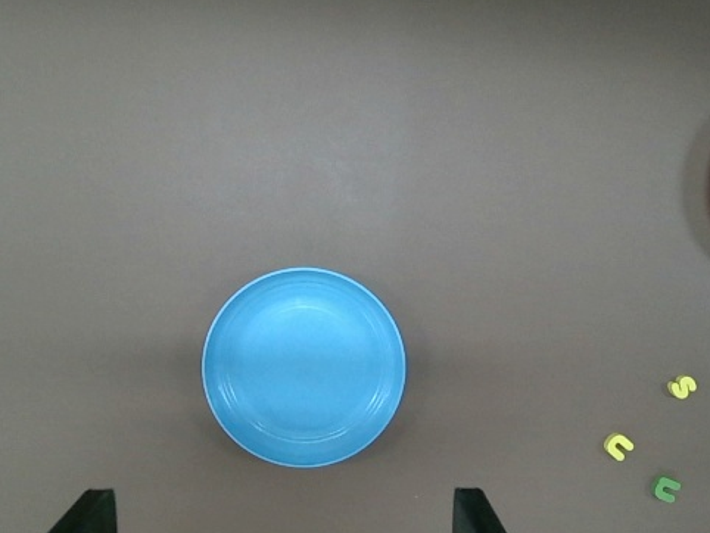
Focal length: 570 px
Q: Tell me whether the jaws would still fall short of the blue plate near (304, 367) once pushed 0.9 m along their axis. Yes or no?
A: No
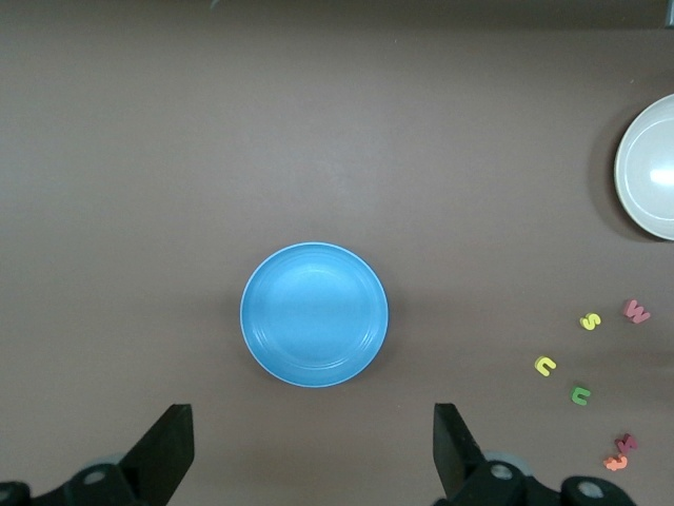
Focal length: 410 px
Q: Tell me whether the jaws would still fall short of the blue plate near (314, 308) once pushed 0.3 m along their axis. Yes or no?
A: Yes
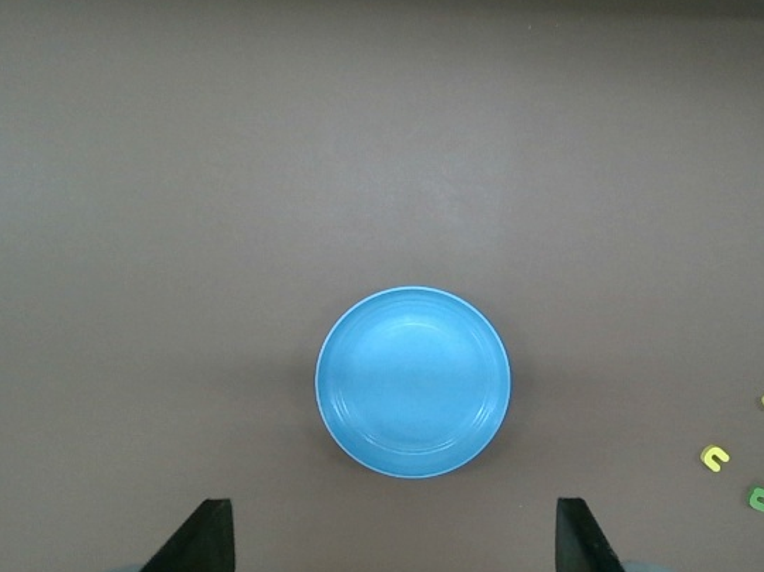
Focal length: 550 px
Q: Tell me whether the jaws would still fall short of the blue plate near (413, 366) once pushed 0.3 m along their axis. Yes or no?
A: Yes
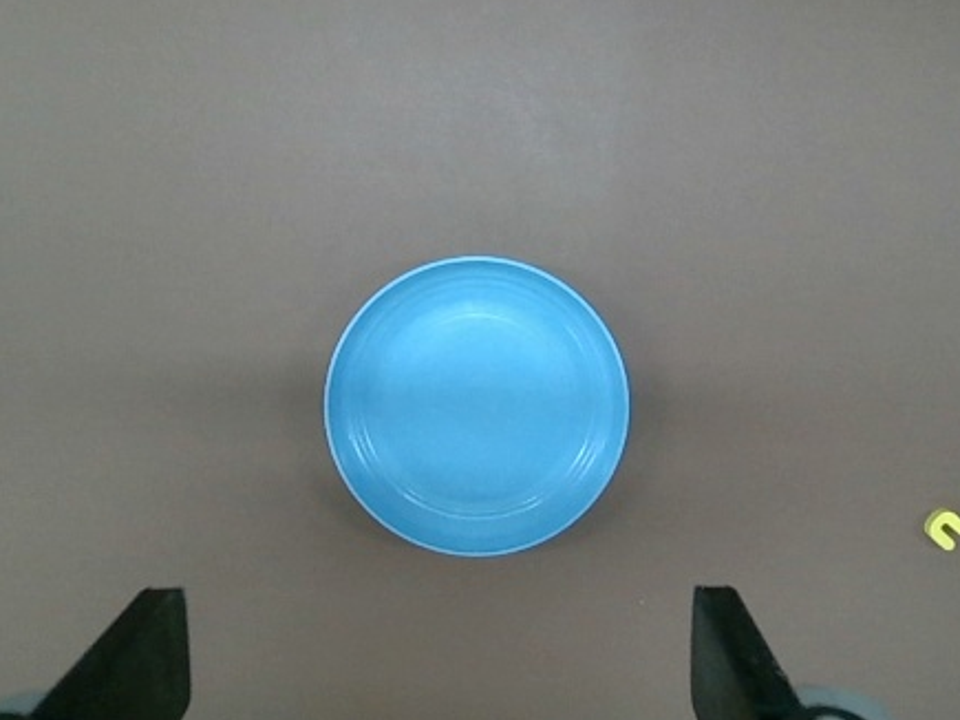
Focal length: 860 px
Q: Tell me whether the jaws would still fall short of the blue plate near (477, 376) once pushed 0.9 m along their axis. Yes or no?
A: No
